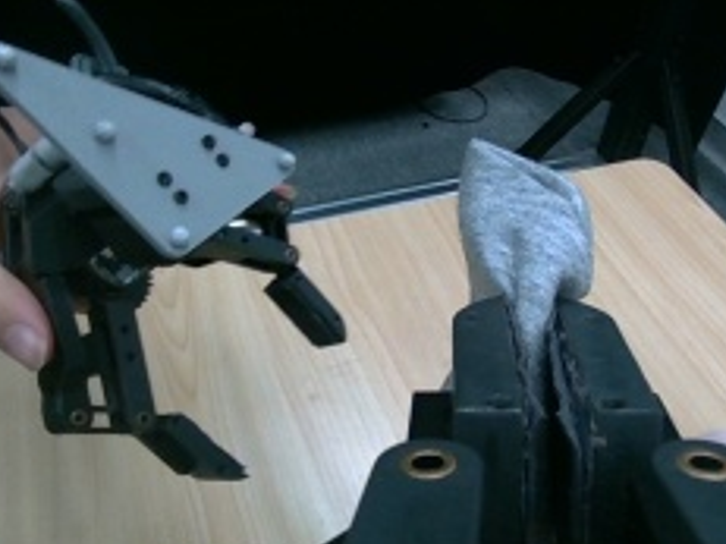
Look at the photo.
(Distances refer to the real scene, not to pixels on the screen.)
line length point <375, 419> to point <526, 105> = 156 cm
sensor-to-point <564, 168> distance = 169 cm
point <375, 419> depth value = 43 cm
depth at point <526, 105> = 183 cm
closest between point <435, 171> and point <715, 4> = point <715, 4>
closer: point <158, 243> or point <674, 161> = point <158, 243>
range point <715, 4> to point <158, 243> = 145 cm
